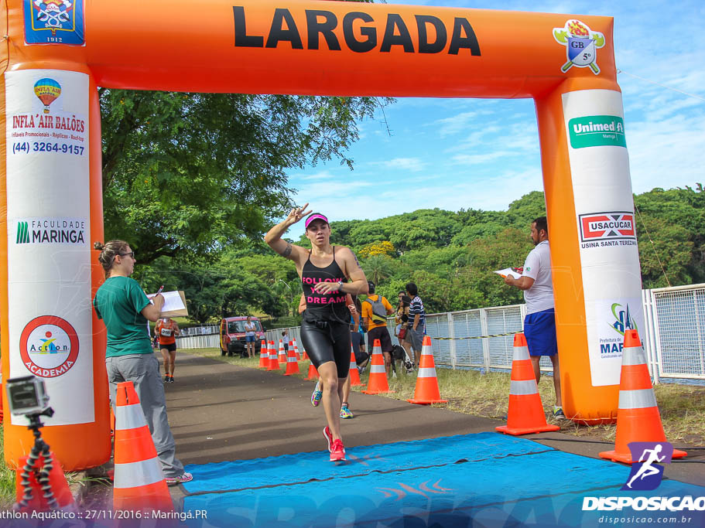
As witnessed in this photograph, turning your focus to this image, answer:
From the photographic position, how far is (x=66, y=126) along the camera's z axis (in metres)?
5.38

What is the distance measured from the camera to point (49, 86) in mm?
5339

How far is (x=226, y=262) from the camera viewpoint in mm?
78814

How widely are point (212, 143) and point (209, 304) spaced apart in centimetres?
6266

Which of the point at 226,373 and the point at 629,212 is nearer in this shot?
the point at 629,212

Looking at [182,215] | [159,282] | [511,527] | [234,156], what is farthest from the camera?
[159,282]

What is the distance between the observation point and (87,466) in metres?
5.13

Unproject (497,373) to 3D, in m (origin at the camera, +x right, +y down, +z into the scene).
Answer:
(2.65, 2.02, 12.22)

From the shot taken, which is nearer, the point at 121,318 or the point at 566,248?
the point at 121,318

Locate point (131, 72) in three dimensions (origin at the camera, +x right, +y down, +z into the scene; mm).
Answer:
(-1965, -1709, 5841)

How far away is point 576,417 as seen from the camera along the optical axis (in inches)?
249

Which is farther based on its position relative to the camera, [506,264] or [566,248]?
[506,264]

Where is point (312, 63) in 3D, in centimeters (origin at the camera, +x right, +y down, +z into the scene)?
(-38, -188, 616)

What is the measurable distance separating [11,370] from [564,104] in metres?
5.59

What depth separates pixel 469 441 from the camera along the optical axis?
19.3ft

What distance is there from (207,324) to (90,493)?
7125cm

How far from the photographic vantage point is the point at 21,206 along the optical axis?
521cm

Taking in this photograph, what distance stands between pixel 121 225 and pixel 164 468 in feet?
30.9

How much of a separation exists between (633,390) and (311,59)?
394 centimetres

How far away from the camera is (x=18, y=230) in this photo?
520cm

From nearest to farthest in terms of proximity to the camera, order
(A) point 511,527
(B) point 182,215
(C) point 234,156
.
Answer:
(A) point 511,527 < (C) point 234,156 < (B) point 182,215

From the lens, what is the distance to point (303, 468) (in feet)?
16.8

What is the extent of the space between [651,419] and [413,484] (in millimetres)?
1875
